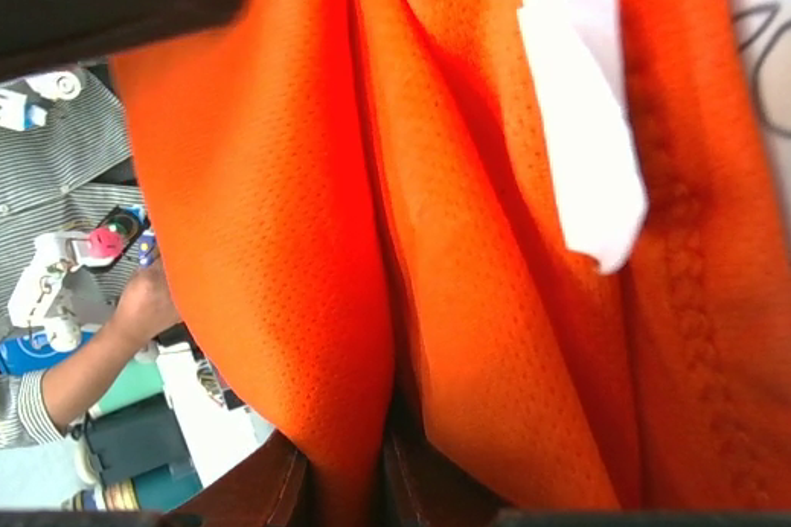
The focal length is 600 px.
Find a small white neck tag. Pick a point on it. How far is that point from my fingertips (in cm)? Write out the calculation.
Where the fingertips would meet: pixel (353, 409), depth ≈ 14.9 cm
Small white neck tag: pixel (569, 20), depth ≈ 8.0 cm
Forward = object depth − fingertip depth = 8.0 − 14.9 = -6.9 cm
Right of the fingertips ≈ 3.0 cm
Down from the fingertips ≈ -6.1 cm
Total distance = √(forward² + right² + down²) = √((-6.9)² + 3.0² + (-6.1)²) = 9.7 cm
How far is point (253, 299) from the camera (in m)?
0.10
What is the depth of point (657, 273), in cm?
8.9
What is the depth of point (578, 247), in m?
0.09
